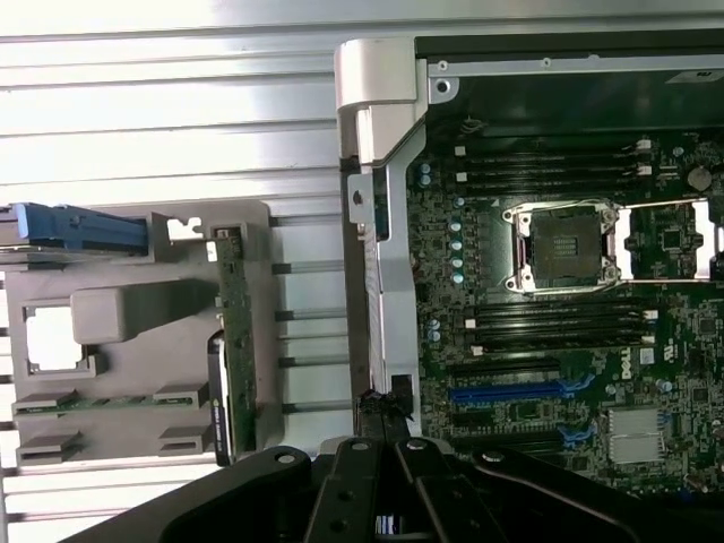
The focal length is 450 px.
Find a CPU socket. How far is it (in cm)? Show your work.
Pixel: (561, 238)
Edge pixels: (514, 249), (613, 246)
Size in pixels = √((613 − 514)² + (249 − 246)²) = 99 px
Real size ≈ 8.1 cm
Depth = focal length × real size ÷ size in pixels = 450 × 8.1 ÷ 99 = 36.8 cm
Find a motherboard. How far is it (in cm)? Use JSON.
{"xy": [567, 263], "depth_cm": 36.2}
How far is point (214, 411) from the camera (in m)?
0.30
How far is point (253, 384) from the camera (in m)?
0.36
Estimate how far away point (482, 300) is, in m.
0.36
